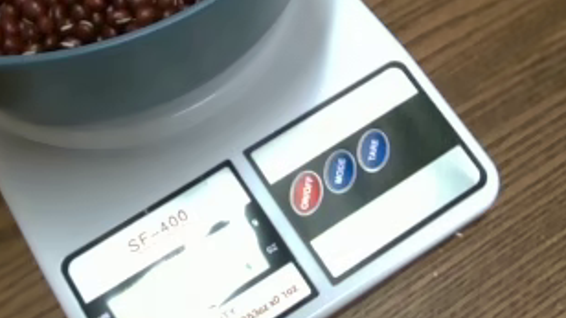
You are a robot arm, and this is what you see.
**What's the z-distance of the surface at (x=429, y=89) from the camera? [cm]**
22.4 centimeters

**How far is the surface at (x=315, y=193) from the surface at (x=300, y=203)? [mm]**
6 millimeters

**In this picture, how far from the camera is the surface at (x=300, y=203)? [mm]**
206 millimeters

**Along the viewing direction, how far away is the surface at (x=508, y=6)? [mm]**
264 millimeters

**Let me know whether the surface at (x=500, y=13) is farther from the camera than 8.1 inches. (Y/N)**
Y

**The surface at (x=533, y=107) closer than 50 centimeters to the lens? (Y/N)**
Y

